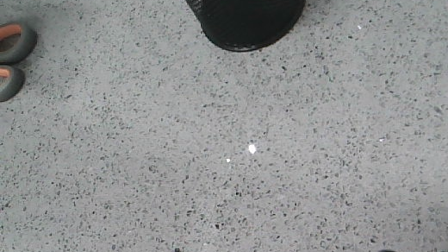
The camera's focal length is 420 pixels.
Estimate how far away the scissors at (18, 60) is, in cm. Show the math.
Real span: about 6.3 cm
Edge pixels: (18, 22), (18, 91)
Apparent span = 91 - 22 = 69 px
Distance = focal length * real span / apparent span = 420 * 6.3 / 69 = 38.3 cm
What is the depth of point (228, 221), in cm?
26.7
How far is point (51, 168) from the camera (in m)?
0.32
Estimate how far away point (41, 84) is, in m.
0.35
